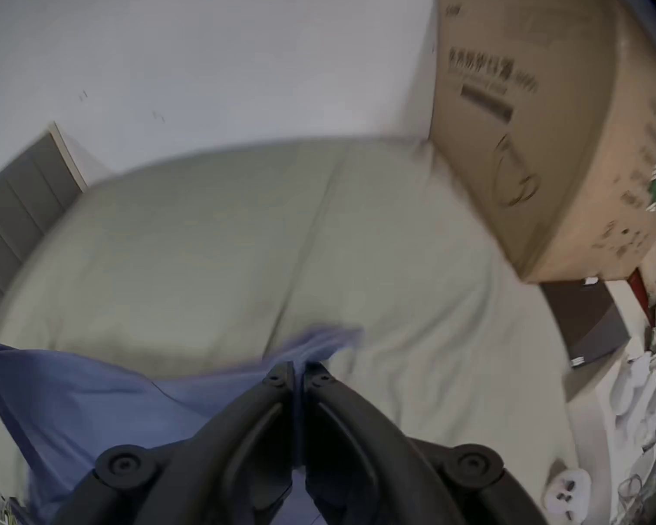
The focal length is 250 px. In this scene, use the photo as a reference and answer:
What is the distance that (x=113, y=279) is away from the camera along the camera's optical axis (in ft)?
1.17

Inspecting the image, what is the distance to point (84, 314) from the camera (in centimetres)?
29.9

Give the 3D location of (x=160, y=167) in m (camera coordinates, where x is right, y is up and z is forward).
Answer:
(-0.584, 0.343, 0.694)

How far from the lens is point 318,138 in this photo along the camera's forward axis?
725 millimetres

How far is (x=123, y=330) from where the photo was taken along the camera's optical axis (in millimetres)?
287

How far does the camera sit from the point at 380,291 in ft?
1.12

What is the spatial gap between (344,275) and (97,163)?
118.6 cm

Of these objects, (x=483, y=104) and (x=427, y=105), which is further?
(x=427, y=105)

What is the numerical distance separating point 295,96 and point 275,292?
631mm

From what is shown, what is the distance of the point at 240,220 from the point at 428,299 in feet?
1.17

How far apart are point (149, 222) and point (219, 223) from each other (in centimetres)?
20.5

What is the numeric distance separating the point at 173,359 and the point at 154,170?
2.446ft

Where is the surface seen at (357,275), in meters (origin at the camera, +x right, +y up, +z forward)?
(0.043, -0.019, 0.359)

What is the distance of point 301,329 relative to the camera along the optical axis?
303 millimetres

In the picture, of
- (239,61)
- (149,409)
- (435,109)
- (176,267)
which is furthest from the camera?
(435,109)

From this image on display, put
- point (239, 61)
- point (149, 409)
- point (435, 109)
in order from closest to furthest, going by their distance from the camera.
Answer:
point (149, 409) → point (239, 61) → point (435, 109)

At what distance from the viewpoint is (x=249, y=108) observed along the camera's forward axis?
26.05 inches

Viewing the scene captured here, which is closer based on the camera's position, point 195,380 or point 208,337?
point 195,380

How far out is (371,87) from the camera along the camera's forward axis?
24.71 inches

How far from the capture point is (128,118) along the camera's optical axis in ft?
1.98

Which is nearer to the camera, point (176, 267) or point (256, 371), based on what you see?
point (256, 371)

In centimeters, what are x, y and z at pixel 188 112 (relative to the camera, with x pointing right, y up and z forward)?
(-45.4, 51.4, 64.0)

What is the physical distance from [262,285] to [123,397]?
0.26m
